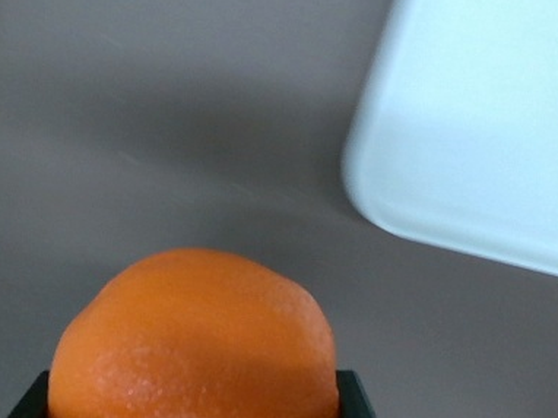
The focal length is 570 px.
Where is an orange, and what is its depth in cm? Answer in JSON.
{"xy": [195, 399], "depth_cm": 12.6}
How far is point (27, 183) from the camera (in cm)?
26.9
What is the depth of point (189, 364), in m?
0.129
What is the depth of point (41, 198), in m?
0.271
